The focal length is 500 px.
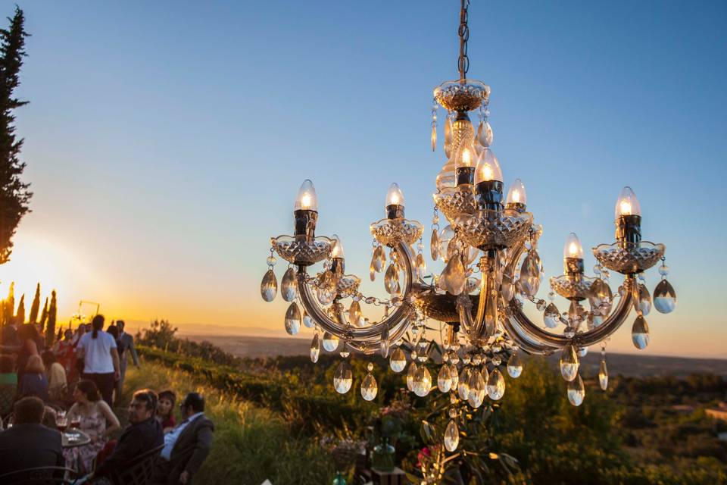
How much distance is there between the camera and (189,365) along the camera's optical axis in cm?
1012

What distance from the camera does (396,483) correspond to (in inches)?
149

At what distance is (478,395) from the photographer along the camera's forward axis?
1.21m

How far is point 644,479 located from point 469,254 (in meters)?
2.66

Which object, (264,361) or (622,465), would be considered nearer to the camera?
(622,465)

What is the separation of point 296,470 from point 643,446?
3.54 meters

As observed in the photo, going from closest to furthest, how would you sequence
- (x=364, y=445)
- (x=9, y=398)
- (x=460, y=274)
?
(x=460, y=274) < (x=364, y=445) < (x=9, y=398)

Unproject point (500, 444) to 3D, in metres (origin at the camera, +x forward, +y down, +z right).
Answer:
(4.07, 1.66, 1.13)

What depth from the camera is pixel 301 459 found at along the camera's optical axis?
504cm

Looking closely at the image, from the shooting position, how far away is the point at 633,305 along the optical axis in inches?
45.8

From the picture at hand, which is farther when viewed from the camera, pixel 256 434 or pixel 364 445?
pixel 256 434

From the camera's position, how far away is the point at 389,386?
6.08 meters

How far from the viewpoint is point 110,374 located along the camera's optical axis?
5.98m

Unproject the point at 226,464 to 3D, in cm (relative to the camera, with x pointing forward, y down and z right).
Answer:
(506, 226, -139)

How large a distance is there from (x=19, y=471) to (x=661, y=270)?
3.32m

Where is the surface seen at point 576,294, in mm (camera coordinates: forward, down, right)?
(1636, 171, 702)

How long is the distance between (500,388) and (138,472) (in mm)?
3030

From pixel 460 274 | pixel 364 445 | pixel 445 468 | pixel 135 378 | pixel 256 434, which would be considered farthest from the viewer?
pixel 135 378

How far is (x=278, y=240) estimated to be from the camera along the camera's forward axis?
1.35 meters

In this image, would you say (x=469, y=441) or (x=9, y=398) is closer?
(x=469, y=441)

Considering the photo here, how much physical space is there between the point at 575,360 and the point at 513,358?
12.7 inches

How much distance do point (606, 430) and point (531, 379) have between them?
84 centimetres

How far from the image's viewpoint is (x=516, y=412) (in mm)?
5410
